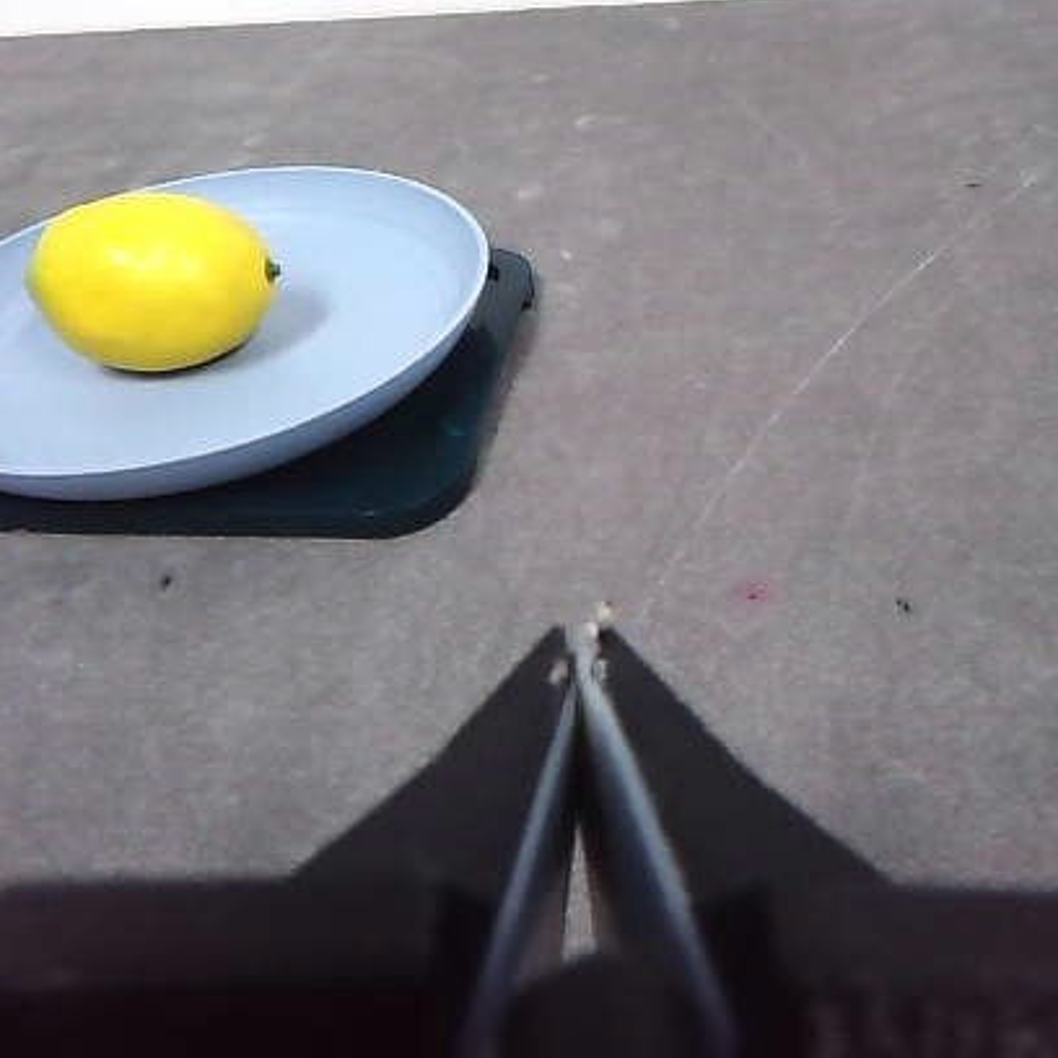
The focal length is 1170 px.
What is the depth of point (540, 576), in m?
0.31
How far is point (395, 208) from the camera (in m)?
0.44
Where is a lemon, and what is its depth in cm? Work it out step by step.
Pixel: (154, 281)
Endpoints: (151, 193), (151, 369)
Span in the image = 369 - 193 = 176 px
Real span: about 5.6 cm
Depth = focal length * real span / span in the image = 1170 * 5.6 / 176 = 37.2 cm
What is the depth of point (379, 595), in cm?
31.2
